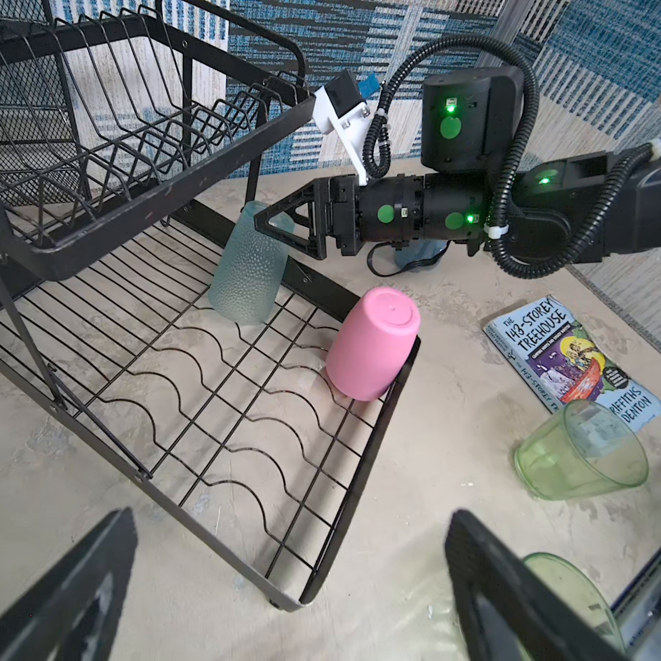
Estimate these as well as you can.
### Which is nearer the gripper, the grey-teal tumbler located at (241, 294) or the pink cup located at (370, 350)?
pink cup

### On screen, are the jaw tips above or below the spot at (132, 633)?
above

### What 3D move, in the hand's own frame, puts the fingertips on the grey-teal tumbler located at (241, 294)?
left: 2.3 inches, down: 3.2 inches and forward: 13.2 inches

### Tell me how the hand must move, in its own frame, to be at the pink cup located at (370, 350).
right: 3.0 inches, down: 3.9 inches and forward: 9.7 inches

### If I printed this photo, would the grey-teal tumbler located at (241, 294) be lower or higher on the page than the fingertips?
higher

